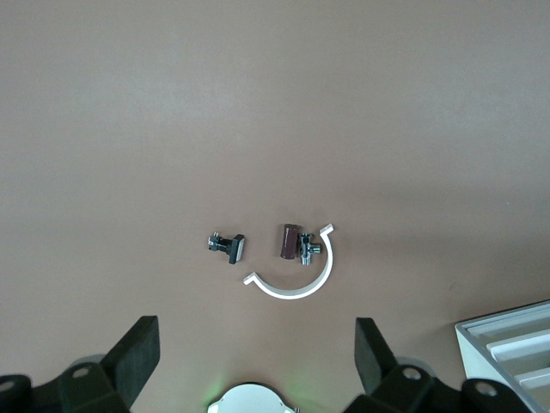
**Question:** What distance is there between pixel (265,36) and the curved white clip near (290,294)? Reply in plain English.
**Answer:** Around 0.468 m.

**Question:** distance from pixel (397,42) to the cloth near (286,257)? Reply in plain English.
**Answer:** I can't find the cloth in this picture.

**Question:** what depth is pixel (216,119) at
Reply in plain English.
**Answer:** 0.593 m from the camera.

